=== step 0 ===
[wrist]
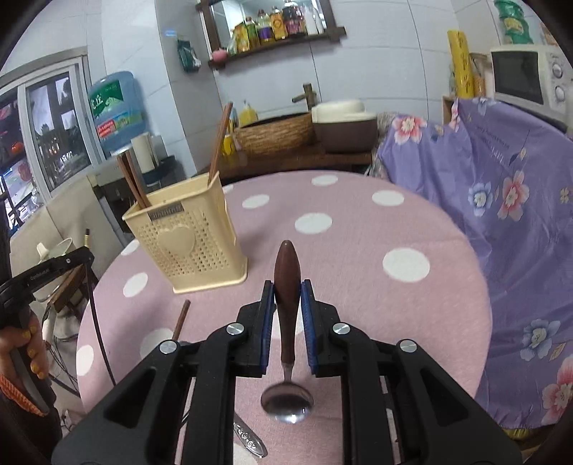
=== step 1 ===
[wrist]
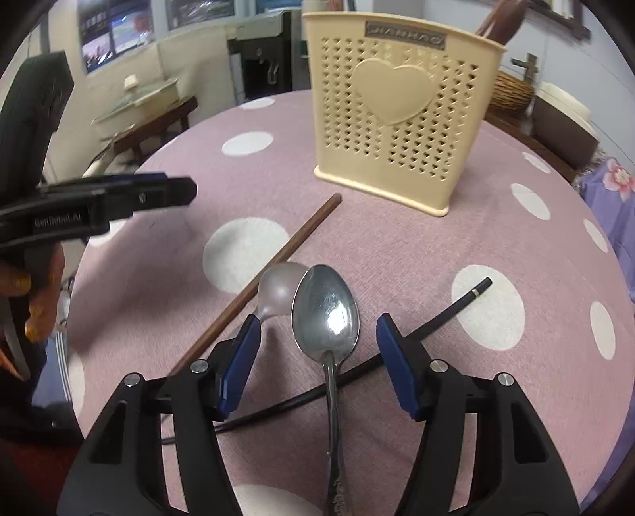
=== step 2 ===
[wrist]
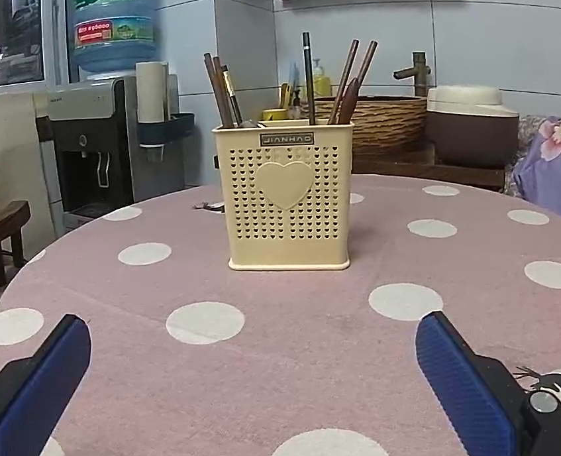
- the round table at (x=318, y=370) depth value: 29 centimeters
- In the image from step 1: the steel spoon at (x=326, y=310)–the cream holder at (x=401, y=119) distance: 14 centimeters
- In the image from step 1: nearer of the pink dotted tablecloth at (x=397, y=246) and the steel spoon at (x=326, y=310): the steel spoon
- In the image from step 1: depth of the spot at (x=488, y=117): 48 centimeters
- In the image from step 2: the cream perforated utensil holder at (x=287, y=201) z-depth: 42 centimeters
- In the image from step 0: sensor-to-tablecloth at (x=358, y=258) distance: 31 centimeters
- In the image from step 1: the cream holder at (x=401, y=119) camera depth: 15 centimeters
